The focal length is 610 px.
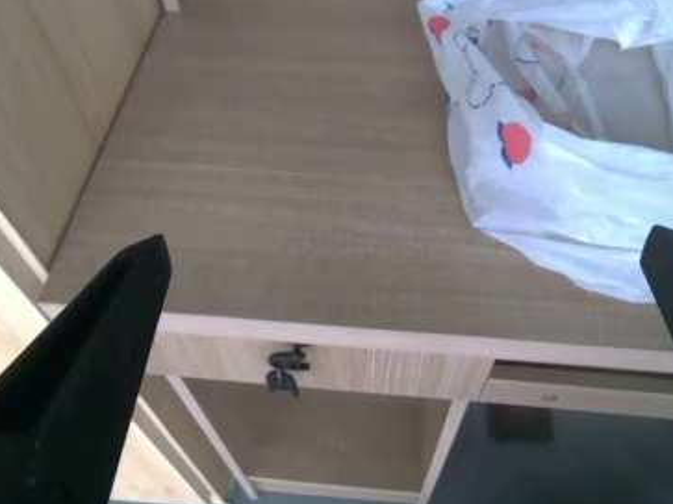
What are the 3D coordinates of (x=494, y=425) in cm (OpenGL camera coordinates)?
(28.4, -31.3, -106.4)

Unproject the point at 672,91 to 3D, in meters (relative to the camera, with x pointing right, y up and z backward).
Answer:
(0.279, 0.133, -0.497)

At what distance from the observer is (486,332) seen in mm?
391

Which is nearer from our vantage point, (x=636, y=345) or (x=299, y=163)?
(x=636, y=345)

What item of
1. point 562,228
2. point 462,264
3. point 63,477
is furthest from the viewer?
point 462,264

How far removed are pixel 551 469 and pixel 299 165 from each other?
0.811 meters

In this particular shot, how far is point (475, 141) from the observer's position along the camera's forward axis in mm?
408

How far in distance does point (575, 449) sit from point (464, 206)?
78.0 cm

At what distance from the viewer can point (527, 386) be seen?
0.482 meters

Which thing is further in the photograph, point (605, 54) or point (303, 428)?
point (303, 428)

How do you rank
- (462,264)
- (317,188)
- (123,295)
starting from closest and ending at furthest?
1. (123,295)
2. (462,264)
3. (317,188)

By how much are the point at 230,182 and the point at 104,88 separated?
0.440 ft

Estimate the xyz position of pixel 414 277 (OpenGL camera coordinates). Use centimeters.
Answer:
(5.4, -1.8, -41.7)

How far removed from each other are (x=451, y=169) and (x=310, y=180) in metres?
0.111

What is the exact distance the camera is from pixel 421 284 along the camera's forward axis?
0.413 metres

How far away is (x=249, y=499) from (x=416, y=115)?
0.755 meters

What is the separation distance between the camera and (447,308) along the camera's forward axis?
402mm

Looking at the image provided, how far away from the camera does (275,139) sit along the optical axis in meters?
0.492

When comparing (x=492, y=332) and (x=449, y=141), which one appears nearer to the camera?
(x=492, y=332)

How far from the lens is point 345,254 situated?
427 millimetres

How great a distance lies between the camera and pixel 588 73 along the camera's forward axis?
524mm

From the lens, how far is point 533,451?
103.8cm

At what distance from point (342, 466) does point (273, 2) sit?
2.146 ft
